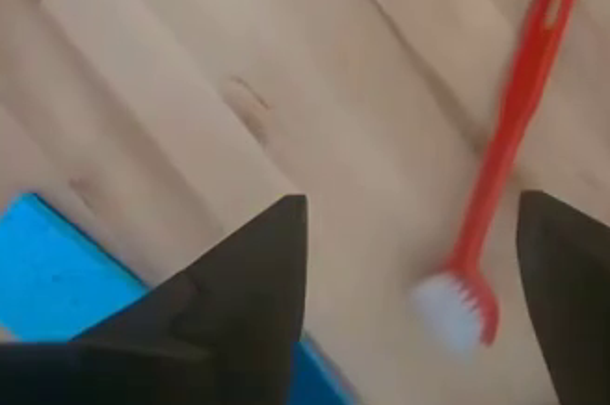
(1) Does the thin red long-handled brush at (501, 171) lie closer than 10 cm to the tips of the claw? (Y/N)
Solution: N.
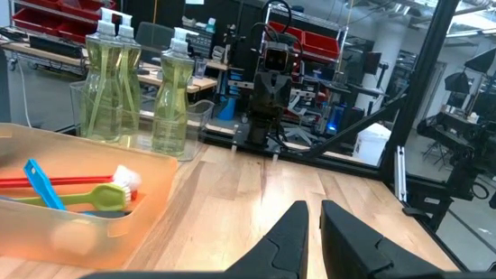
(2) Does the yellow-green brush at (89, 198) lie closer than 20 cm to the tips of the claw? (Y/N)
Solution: N.
